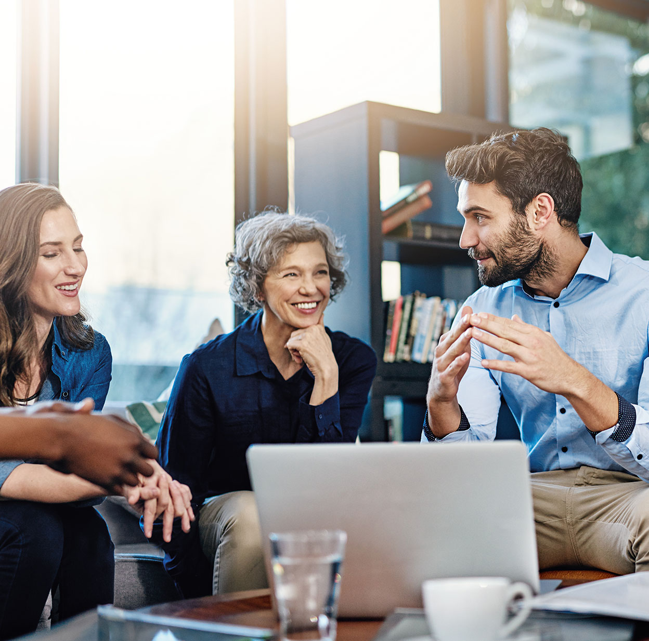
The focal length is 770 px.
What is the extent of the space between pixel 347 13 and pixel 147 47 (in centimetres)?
91

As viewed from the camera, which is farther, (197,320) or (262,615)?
(197,320)

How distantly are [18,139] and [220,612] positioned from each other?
2123mm

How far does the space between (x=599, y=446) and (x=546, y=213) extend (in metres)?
0.59

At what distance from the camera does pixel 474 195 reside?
1973 mm

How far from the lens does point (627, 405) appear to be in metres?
1.54

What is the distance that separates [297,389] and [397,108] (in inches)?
53.8

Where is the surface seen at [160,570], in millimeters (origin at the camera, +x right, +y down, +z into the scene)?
(-414, 631, 1947)

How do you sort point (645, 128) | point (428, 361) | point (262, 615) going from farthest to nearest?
point (645, 128) > point (428, 361) > point (262, 615)

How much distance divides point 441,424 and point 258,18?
201 cm

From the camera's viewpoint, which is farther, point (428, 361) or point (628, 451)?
point (428, 361)

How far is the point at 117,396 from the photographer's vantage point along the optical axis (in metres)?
2.78

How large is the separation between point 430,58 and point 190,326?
1.67m

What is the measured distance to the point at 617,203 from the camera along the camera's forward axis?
185 inches

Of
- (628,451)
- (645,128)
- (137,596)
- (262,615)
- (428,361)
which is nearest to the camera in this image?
(262,615)

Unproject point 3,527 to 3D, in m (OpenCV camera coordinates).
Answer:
(-0.61, 0.40, 1.47)

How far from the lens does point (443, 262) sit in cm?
327

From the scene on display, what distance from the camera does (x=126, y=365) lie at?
9.20ft

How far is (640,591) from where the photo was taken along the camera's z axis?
961 mm

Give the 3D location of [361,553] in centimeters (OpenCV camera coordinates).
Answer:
(5, 28, 94)

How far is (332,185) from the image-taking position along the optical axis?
296 cm

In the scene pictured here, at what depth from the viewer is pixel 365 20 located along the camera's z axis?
335 cm
